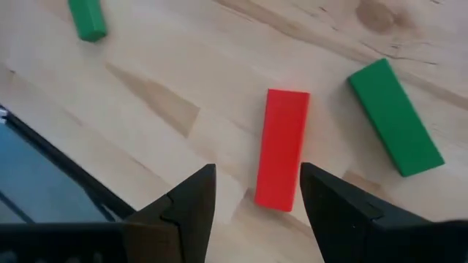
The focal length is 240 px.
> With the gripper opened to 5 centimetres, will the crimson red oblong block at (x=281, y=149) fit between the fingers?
yes
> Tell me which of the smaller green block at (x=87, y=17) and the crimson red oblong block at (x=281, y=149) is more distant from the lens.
the smaller green block
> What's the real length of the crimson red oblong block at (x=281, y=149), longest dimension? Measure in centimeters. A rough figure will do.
~9 centimetres
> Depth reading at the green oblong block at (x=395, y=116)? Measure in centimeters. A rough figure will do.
~15 centimetres
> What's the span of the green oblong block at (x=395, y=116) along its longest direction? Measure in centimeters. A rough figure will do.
~8 centimetres
